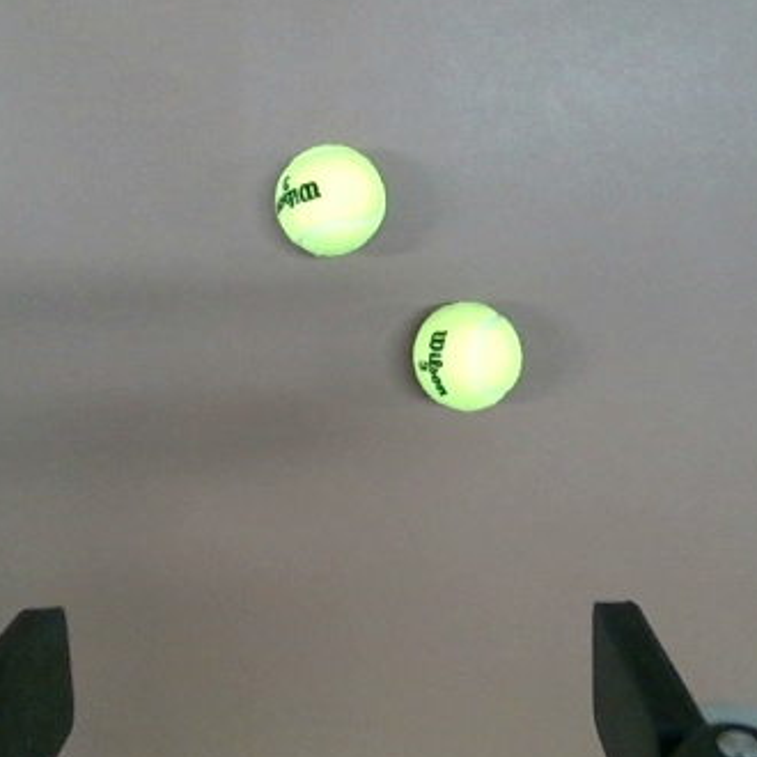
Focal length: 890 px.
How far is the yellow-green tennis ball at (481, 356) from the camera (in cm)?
54.9
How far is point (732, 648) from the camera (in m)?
0.623
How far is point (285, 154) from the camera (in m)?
0.582
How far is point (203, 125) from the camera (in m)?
0.581
